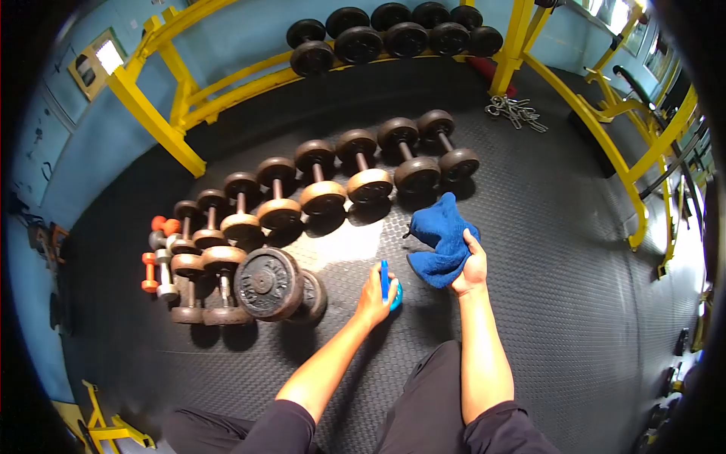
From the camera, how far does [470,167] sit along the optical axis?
2.195 feet

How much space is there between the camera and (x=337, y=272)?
69.4 centimetres

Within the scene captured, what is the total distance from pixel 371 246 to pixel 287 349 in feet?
1.351

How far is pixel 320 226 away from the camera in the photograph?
74.2cm

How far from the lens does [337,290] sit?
0.672 meters

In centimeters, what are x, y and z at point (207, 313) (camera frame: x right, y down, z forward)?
(-44.1, 23.6, 51.3)

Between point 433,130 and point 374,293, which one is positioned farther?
point 433,130

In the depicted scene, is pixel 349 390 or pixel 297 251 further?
pixel 297 251

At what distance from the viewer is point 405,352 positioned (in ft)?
1.918

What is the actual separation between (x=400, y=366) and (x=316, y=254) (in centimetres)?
42.8

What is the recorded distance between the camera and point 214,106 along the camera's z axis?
0.740m

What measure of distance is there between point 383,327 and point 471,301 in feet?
0.975

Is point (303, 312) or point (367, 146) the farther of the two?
point (367, 146)

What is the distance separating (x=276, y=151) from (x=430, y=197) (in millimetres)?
720

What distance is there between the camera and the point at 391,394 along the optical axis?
539mm

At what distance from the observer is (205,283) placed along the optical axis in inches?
27.05

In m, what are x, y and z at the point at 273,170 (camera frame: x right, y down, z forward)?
(-0.304, -0.197, 0.715)

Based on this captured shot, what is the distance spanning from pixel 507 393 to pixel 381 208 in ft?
2.004

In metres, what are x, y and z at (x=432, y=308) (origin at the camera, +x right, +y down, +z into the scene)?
(0.201, 0.231, 0.641)

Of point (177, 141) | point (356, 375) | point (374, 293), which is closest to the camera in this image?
point (374, 293)

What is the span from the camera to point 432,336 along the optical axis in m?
0.597

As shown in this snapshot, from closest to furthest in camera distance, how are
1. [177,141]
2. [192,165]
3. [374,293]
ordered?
[374,293] < [177,141] < [192,165]

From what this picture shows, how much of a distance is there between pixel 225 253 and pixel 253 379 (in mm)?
415
